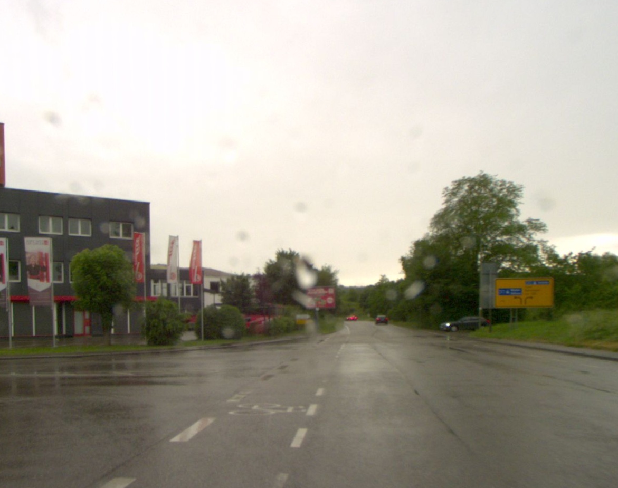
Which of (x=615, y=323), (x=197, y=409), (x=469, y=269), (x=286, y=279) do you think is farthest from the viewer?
(x=286, y=279)

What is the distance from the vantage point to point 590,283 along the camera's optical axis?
134 ft

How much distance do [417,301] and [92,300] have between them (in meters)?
39.5

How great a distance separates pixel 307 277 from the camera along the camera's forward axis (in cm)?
6566

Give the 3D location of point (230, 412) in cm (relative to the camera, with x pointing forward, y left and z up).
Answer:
(825, 145, -304)

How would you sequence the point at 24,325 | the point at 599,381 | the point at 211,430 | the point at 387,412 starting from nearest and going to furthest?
the point at 211,430, the point at 387,412, the point at 599,381, the point at 24,325

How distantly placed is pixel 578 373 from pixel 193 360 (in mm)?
13441

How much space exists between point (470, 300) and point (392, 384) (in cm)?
4266

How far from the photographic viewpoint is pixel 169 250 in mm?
29332

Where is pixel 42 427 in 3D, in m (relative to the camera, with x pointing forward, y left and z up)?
(7.25, 4.59, -3.09)

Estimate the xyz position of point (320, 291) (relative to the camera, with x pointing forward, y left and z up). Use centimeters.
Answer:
(6401, -103, -643)

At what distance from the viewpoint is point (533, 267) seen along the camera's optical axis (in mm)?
43453

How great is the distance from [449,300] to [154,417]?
4773 centimetres

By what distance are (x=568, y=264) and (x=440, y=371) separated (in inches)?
1237

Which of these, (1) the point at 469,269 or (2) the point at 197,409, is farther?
(1) the point at 469,269

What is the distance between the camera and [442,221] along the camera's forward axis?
171 ft

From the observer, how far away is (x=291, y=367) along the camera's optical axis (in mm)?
15696

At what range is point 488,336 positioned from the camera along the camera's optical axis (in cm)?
3430

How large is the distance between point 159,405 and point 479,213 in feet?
152

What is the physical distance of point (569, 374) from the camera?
1327 centimetres

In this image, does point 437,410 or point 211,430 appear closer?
point 211,430

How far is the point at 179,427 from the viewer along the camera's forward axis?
23.7 feet

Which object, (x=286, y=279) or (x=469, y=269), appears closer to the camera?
(x=469, y=269)
